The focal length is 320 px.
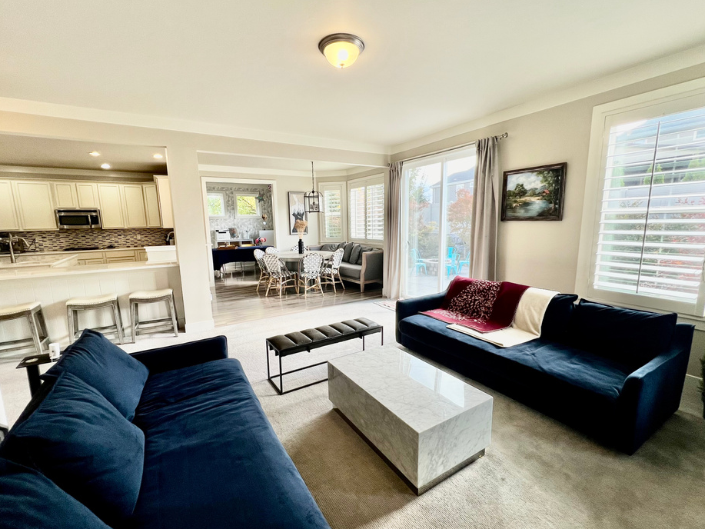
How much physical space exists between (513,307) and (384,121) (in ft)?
9.11

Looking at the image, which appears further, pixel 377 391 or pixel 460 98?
pixel 460 98

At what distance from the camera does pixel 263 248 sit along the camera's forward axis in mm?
7555

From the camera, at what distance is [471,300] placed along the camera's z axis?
337 cm

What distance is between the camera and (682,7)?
2.00 metres

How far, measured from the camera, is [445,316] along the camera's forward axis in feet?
10.9

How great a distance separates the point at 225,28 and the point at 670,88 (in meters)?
3.42

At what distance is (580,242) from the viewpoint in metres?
3.19

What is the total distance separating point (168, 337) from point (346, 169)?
553 cm

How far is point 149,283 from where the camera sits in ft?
13.8

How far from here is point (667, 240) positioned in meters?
2.66

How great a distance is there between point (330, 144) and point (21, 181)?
17.9 ft

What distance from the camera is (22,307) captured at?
330cm

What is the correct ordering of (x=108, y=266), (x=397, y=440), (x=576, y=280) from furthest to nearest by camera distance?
(x=108, y=266) → (x=576, y=280) → (x=397, y=440)

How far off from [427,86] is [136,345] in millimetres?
4245

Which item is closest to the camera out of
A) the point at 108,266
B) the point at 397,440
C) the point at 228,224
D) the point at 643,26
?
the point at 397,440

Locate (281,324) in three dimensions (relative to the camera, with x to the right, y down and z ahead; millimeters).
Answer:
(-980, 841, 4399)

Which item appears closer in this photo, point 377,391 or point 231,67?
point 377,391

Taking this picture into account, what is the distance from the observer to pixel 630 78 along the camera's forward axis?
2.83 meters

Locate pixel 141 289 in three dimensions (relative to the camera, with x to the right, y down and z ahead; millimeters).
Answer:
(-2726, 330, 4131)

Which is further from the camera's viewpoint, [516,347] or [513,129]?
[513,129]

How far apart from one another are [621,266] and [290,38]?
3.36 meters

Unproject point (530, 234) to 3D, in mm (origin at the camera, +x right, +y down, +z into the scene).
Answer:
(2025, -339, 3643)
